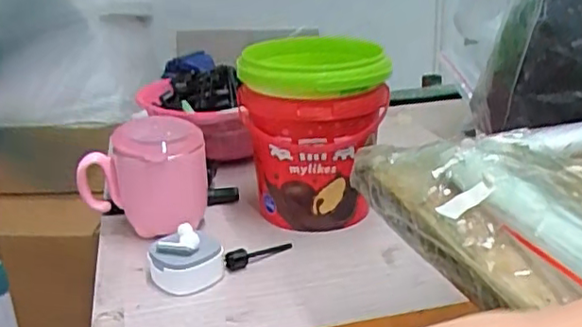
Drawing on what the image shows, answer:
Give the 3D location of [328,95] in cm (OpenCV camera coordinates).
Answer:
(3.0, -5.5, 50.3)

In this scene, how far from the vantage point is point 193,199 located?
58.2 centimetres

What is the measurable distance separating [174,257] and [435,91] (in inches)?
25.75

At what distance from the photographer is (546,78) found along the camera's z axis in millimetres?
431

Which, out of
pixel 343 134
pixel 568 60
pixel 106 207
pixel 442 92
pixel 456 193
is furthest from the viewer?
pixel 442 92

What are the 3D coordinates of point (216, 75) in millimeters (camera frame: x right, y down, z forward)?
(-84, -100, 704)

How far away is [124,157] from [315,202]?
0.169 metres

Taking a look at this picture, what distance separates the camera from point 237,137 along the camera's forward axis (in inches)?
26.65

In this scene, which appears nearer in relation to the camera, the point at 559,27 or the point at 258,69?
the point at 559,27

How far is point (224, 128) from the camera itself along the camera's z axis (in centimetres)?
66.8

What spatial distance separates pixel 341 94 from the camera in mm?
509

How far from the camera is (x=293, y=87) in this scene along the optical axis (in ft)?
1.651

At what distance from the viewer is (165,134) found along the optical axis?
521 mm

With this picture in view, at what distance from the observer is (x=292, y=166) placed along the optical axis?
0.535 metres

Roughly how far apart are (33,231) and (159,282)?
3.620 feet

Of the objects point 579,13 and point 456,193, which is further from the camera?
point 579,13

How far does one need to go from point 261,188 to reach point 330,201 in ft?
0.211

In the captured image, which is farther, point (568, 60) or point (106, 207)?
point (106, 207)

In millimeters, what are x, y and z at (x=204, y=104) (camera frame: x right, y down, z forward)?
(-97, -67, 700)

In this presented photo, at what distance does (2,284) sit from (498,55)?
953 mm

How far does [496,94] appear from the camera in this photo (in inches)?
18.40

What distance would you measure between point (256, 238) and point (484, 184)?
29.3 centimetres

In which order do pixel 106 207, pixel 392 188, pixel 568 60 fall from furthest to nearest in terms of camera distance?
1. pixel 106 207
2. pixel 568 60
3. pixel 392 188
